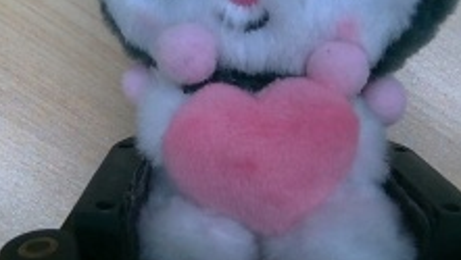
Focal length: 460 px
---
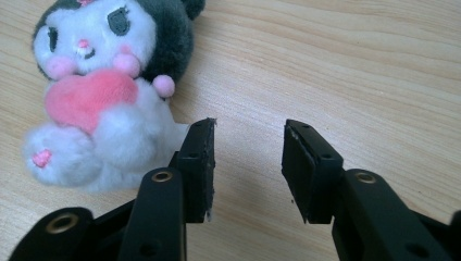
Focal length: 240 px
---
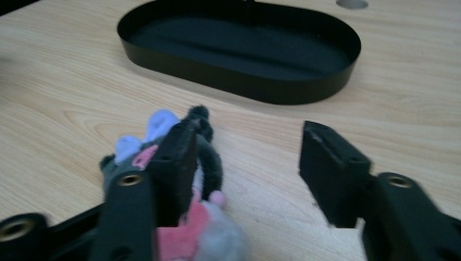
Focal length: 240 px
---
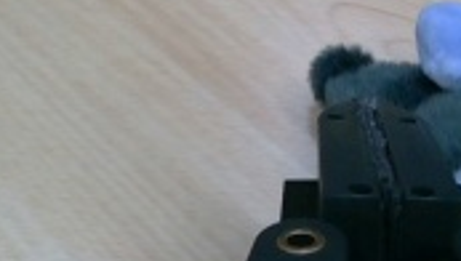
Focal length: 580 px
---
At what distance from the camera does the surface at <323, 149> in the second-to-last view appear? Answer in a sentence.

That's 81 mm.

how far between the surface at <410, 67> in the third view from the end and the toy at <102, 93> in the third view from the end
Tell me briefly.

Somewhere around 193 mm.

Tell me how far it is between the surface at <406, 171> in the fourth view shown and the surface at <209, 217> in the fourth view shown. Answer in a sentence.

It's about 67 mm.

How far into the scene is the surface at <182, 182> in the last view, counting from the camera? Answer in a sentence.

That's 145 mm.

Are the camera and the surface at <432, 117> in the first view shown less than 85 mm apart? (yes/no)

No.

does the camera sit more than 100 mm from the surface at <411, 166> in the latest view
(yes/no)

No.

